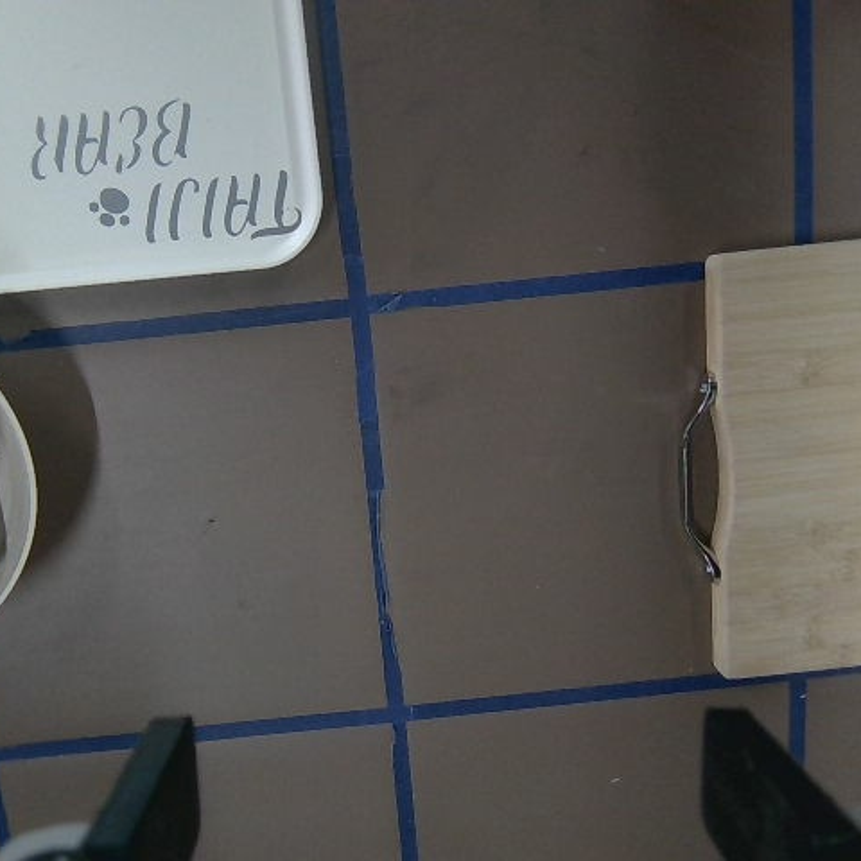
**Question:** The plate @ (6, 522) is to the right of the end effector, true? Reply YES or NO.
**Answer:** NO.

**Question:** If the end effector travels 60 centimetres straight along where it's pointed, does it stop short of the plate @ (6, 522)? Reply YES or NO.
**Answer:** NO.

